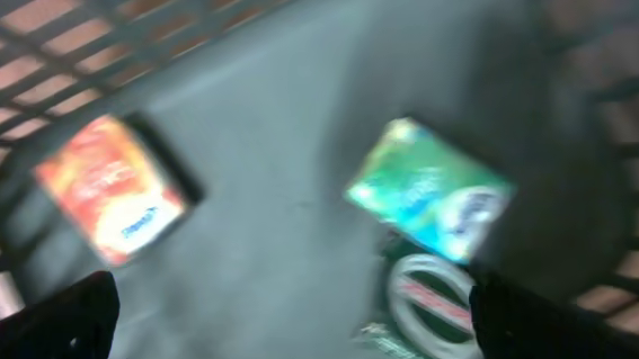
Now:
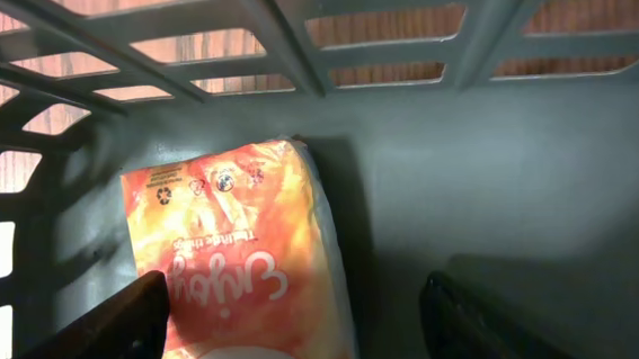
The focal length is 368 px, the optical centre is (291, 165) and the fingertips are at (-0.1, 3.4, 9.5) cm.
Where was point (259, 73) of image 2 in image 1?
[79, 92]
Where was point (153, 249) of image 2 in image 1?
[64, 187]
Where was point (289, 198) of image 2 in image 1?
[115, 137]
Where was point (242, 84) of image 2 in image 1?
[75, 102]
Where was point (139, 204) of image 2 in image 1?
[48, 173]
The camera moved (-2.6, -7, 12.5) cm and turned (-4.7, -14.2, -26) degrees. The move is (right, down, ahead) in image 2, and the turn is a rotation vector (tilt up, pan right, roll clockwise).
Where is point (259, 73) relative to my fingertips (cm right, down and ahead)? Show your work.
Same point in image 1: (79, 92)
Lens distortion: small
With the camera's turn undone = (79, 92) rotated by (4.7, 14.2, 26) degrees = (235, 7)
Parallax in y = 7 − 73 = -66 px
Pixels from centre = 7 − 165 = -158 px
Depth = (focal length × move down − pixels from centre × move ahead) / parallax = (368 × (-7) − (-158) × 12.5) / (-66) = (-2576 − (-1975)) / (-66) = -601 / (-66) = 9.1 cm
Right of the camera = (x − centre x) × depth / focal length = (259 − 291) × 9.1 / 368 = -0.8 cm
Down from the camera = (y − centre y) × depth / focal length = (73 − 165) × 9.1 / 368 = -2.3 cm
From the fingertips = (right, down, depth) − fingertips = (-0.8, -2.3, 9.1) − (-0.1, 3.4, 9.5) = (-0.7, -5.7, -0.4) cm
Between the fingers? no
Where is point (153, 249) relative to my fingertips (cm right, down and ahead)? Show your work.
Same point in image 1: (64, 187)
Lens distortion: small
With the camera's turn undone = (64, 187) rotated by (4.7, 14.2, 26) degrees = (189, 84)
Parallax in y = 84 − 249 = -165 px
Pixels from centre = 84 − 165 = -81 px
Depth = (focal length × move down − pixels from centre × move ahead) / parallax = (368 × (-7) − (-81) × 12.5) / (-165) = (-2576 − (-1012.5)) / (-165) = -1563.5 / (-165) = 9.5 cm
Right of the camera = (x − centre x) × depth / focal length = (153 − 291) × 9.5 / 368 = -3.6 cm
Down from the camera = (y − centre y) × depth / focal length = (249 − 165) × 9.5 / 368 = 2.2 cm
From the fingertips = (right, down, depth) − fingertips = (-3.6, 2.2, 9.5) − (-0.1, 3.4, 9.5) = (-3.5, -1.2, 0.0) cm
Between the fingers? maybe
